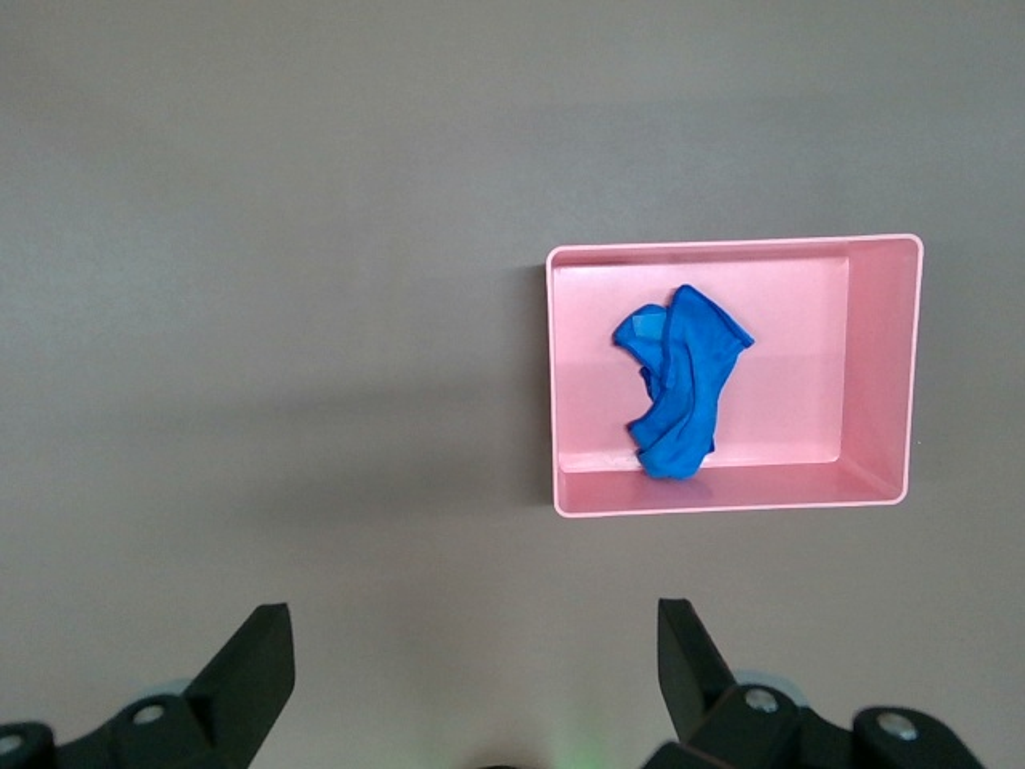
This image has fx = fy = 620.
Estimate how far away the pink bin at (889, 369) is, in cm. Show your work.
Real size ≈ 33.0 cm
Edges: (552, 382), (914, 370)
Apparent size = √((914 − 552)² + (382 − 370)²) = 362 px
Depth = focal length × real size ÷ apparent size = 620 × 33.0 ÷ 362 = 56.5 cm
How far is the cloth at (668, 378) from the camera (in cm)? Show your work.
Real size ≈ 17.6 cm
Edges: (639, 458), (700, 291)
Apparent size = √((700 − 639)² + (458 − 291)²) = 178 px
Depth = focal length × real size ÷ apparent size = 620 × 17.6 ÷ 178 = 61.3 cm
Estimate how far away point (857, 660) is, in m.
0.691
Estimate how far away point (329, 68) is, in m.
0.591
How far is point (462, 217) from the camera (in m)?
0.613
